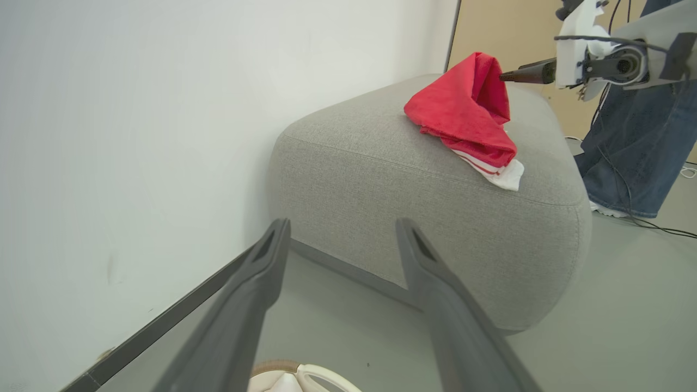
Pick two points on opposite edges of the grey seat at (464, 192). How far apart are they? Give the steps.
Actual size ≈ 51.9 cm
Endpoints: (280, 134), (591, 233)
Apparent size = √((591 - 280)² + (233 - 134)²) = 326 px
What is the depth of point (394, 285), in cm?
49.2
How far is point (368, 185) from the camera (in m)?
0.435
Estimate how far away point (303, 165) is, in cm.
48.9
